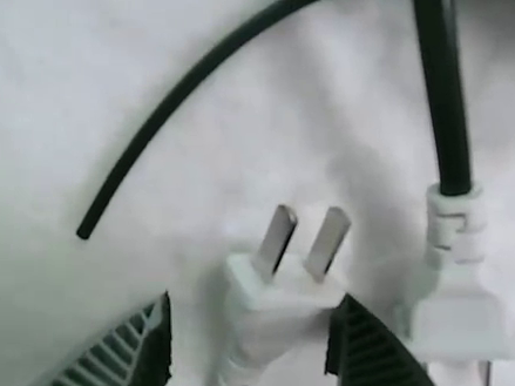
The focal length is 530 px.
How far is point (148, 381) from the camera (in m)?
0.11
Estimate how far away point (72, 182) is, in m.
0.12
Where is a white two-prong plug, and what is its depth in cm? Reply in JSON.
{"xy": [282, 291], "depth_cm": 11.5}
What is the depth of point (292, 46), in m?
0.10
